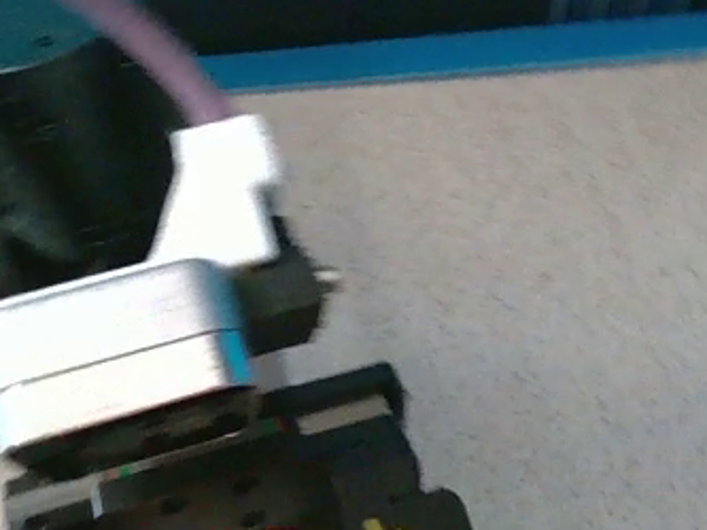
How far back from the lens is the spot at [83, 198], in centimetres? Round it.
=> 21 centimetres.
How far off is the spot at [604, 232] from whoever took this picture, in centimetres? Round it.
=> 59 centimetres.
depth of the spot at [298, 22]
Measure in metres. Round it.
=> 0.73 metres.
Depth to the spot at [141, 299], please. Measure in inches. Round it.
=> 5 inches.
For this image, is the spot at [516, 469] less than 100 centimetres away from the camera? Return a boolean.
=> True
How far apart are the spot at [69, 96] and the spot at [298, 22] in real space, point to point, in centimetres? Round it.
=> 56 centimetres.
